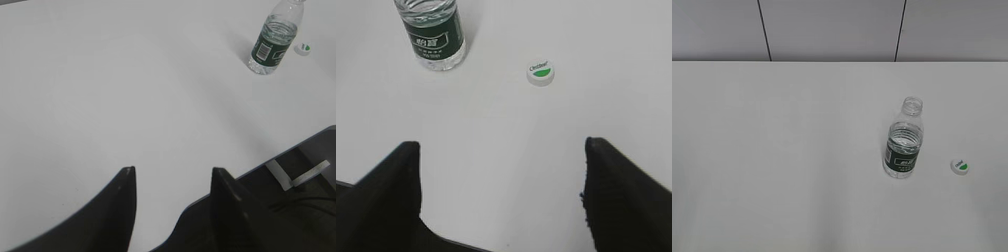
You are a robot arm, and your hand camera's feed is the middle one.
Input: What distance is the cestbon bottle at (424, 6) from the camera at?
Output: 33.1 cm.
Input: Of point (527, 36) and point (546, 172), which sits deeper in the scene?
Output: Point (527, 36).
Input: Please determine how far apart point (553, 1) and the cestbon bottle at (424, 6) are.
Output: 19.6 cm.
Input: which is nearer, point (623, 228) or point (604, 61)
Output: Point (623, 228).
Input: Which one is more in the foreground, point (462, 147) or point (553, 1)?
Output: Point (462, 147).
Input: Checking: how far is point (350, 37) from my camera right now?
Output: 44.0 cm.
Input: What is the distance between point (546, 172) and point (604, 61), measured point to point?
Output: 15.2 cm.
